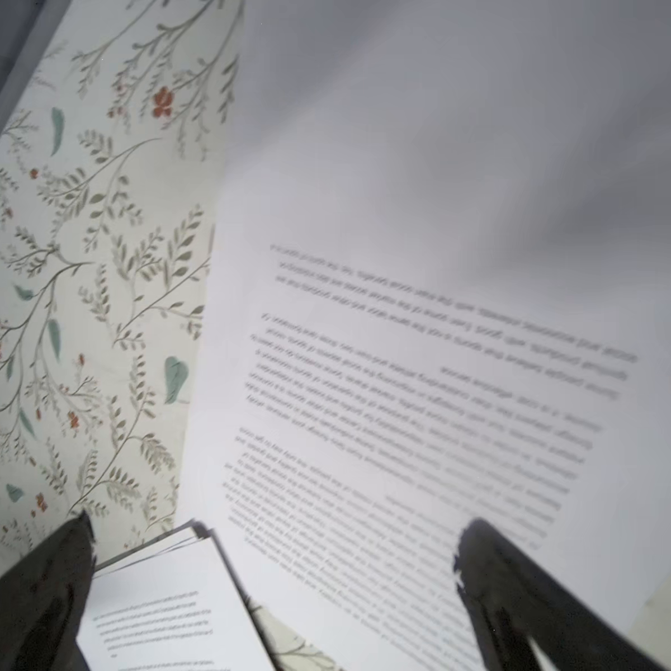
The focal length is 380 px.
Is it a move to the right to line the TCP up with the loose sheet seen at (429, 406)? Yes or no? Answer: yes
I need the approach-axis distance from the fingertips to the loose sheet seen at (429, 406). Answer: about 66mm
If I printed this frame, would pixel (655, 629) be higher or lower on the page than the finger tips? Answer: lower
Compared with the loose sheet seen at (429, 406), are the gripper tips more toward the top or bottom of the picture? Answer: bottom
